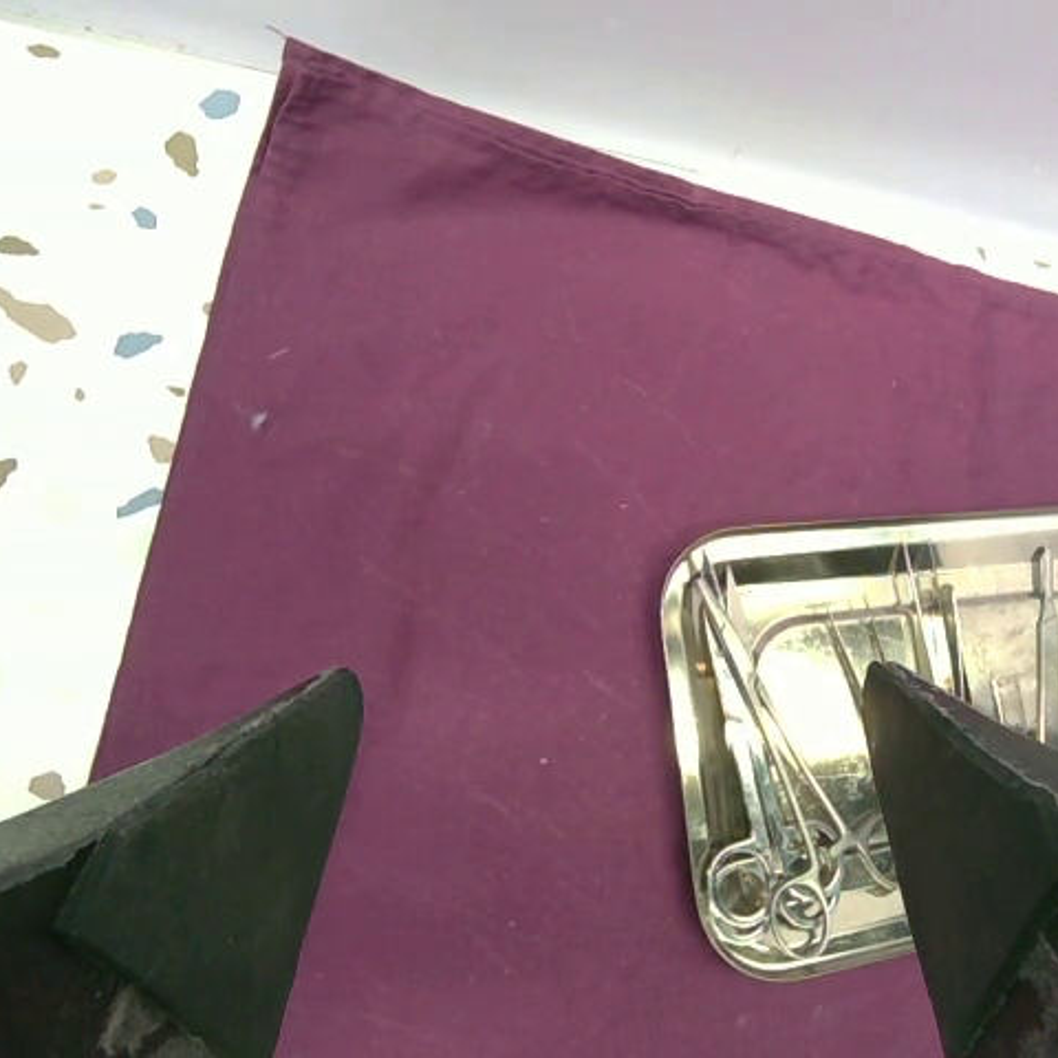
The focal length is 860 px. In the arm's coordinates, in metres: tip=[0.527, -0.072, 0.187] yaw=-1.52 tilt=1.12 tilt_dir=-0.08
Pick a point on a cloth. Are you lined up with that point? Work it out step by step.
Cloth: at (510, 362)
Where the gripper would land if it went straight down: (504, 723)
Offset right in the picture ≈ -0.006 m
Offset up in the picture ≈ 0.138 m
Picture right, in the arm's axes = (cos(yaw), sin(yaw)) = (cos(-1.52), sin(-1.52)) = (0.051, -0.999)
Picture up, in the arm's axes = (-sin(yaw), cos(yaw)) = (0.999, 0.051)
Move = offset right · picture right + offset up · picture up = -0.006 · (0.051, -0.999) + 0.138 · (0.999, 0.051) = (0.138, 0.013) m
New position = tip + move = (0.527, -0.072) + (0.138, 0.013) = (0.665, -0.059) m
Distance to move = √(0.138² + 0.013²) = 0.139 m
Lined up (within 0.02 m)? 0.139 ≥ 0.02, so no
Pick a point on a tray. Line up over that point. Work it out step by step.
Tray: at (981, 600)
Where the gripper would land if it went straight down: (504, 723)
Offset right in the picture ≈ 0.202 m
Offset up in the picture ≈ 0.056 m
Picture right, in the arm's axes = (cos(yaw), sin(yaw)) = (cos(-1.52), sin(-1.52)) = (0.051, -0.999)
Picture up, in the arm's axes = (-sin(yaw), cos(yaw)) = (0.999, 0.051)
Move = offset right · picture right + offset up · picture up = 0.202 · (0.051, -0.999) + 0.056 · (0.999, 0.051) = (0.066, -0.199) m
New position = tip + move = (0.527, -0.072) + (0.066, -0.199) = (0.593, -0.271) m
Distance to move = √(0.066² + (-0.199)²) = 0.210 m
Already lined up (within 0.02 m)? 0.210 ≥ 0.02, so no
